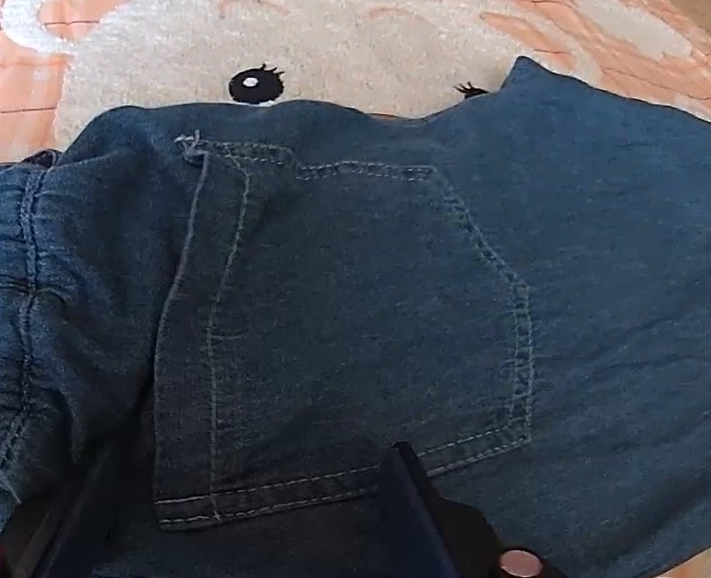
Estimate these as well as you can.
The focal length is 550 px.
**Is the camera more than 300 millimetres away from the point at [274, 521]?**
No

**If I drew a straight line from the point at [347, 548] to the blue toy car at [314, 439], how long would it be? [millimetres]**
Blue toy car not found

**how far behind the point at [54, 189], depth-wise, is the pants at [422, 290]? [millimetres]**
49

